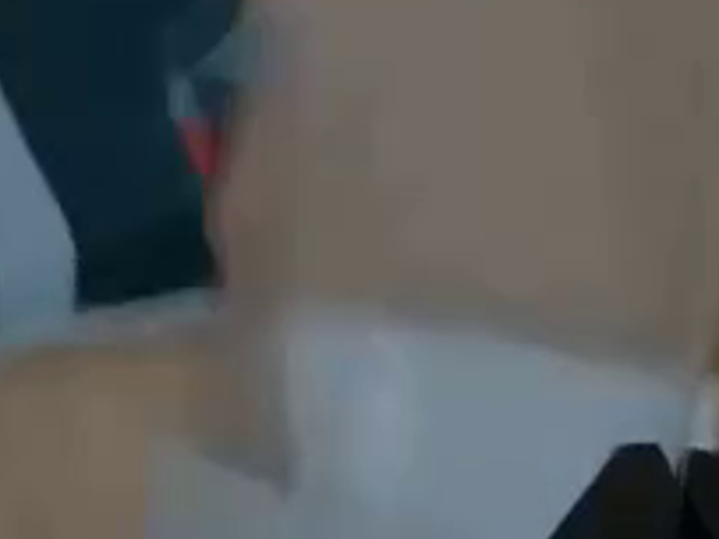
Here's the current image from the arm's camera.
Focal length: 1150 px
Prompt: In this picture, how far from the camera is point (200,445)?
Response: ~8.9 inches

Prompt: In this picture, how far from the camera is point (15,413)?
Response: ~9.5 inches

Prompt: In this picture, how far from the camera is point (547,374)?
Response: ~8.1 inches

Prompt: In this picture, how far from the camera is point (224,115)?
Response: ~9.1 inches

Prompt: In this picture, how far from the camera is point (217,299)?
Response: ~9.0 inches

